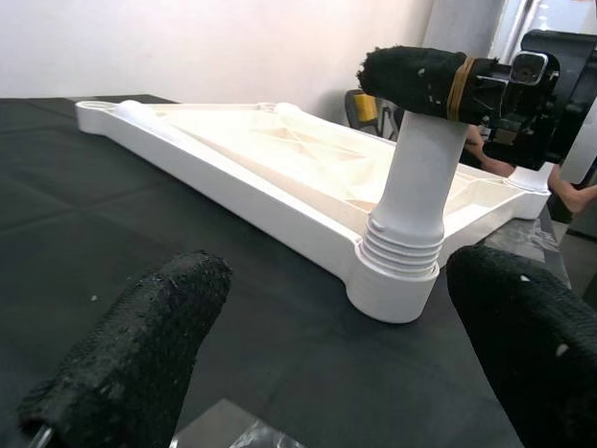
Query: Where along the depth axis is the point at (137,221), counting from the camera?
A. 184 mm B. 1141 mm C. 338 mm D. 621 mm
Result: C. 338 mm
Query: How much distance separates the camera from the point at (507,324)?
A. 75 mm B. 45 mm C. 27 mm
Result: A. 75 mm
Query: If I'm looking through this camera, how far away is the point at (512,314)?
A. 74 mm B. 126 mm C. 217 mm
Result: A. 74 mm
Query: Guess how far the point at (12,391) is from the lens.
A. 181 mm B. 271 mm
Result: A. 181 mm
Query: What is the direct line distance between the point at (512,314) and the point at (12,391)?
A. 212 mm B. 744 mm C. 397 mm D. 1396 mm
Result: A. 212 mm
